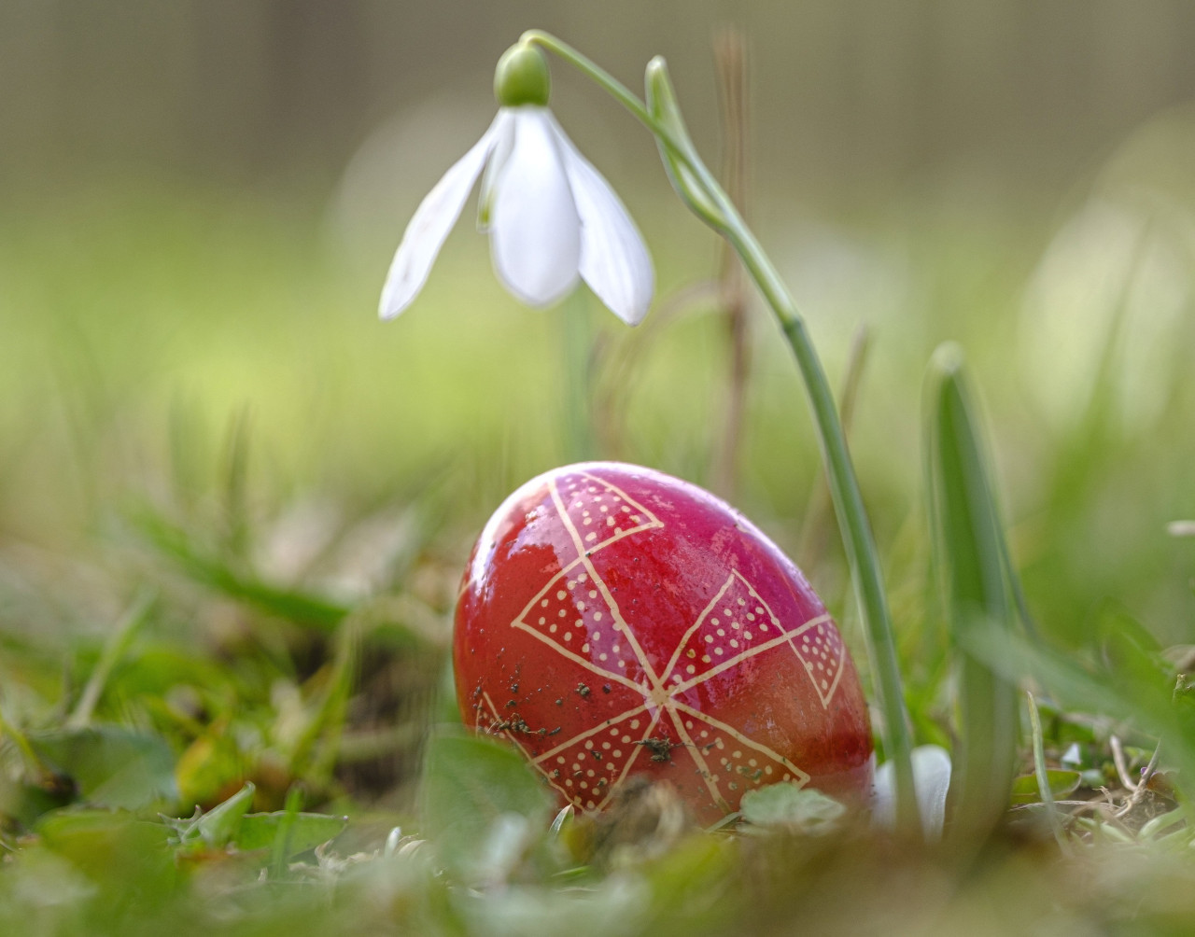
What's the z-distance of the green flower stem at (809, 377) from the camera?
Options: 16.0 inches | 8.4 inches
8.4 inches
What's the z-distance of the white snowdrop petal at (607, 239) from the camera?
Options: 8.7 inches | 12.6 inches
8.7 inches
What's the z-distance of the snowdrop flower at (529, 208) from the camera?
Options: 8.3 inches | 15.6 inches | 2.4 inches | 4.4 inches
8.3 inches
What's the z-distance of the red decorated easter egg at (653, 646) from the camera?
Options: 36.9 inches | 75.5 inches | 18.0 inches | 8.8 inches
8.8 inches
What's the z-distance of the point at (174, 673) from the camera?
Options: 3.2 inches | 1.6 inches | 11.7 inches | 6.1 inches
11.7 inches
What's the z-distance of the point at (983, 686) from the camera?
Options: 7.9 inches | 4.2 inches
7.9 inches
